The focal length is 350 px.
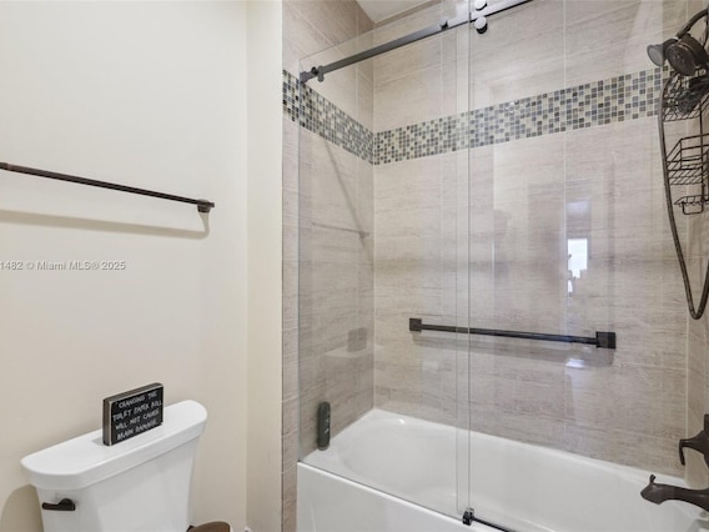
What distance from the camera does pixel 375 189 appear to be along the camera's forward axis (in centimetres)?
196

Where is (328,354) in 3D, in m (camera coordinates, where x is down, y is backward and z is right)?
(0.42, -1.71, -0.12)

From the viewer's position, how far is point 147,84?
1.16m

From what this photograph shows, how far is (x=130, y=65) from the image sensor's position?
3.65 feet

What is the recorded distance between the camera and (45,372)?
3.11 ft

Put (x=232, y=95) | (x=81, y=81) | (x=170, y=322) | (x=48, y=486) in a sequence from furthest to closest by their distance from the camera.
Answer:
1. (x=232, y=95)
2. (x=170, y=322)
3. (x=81, y=81)
4. (x=48, y=486)

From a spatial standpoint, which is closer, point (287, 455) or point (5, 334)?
point (5, 334)

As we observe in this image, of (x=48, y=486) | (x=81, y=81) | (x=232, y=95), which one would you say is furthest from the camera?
(x=232, y=95)

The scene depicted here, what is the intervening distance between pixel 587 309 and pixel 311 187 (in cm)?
133

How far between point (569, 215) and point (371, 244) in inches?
37.4

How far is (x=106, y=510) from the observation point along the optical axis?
898mm

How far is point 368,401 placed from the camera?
1.91m

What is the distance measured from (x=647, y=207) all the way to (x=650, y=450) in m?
0.97

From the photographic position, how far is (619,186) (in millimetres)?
1438

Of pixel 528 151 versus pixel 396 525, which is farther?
pixel 528 151

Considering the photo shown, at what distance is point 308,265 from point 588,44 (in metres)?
1.53

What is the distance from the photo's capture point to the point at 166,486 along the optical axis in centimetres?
104

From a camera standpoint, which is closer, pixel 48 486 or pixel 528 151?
pixel 48 486

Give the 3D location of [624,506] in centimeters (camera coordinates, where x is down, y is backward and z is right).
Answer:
(92, -133, 104)

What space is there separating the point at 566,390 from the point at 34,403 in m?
1.89

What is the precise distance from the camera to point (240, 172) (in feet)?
4.91

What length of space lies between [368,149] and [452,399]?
1.37 metres

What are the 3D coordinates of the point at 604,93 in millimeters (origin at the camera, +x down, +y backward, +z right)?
(-726, -1460, 1054)
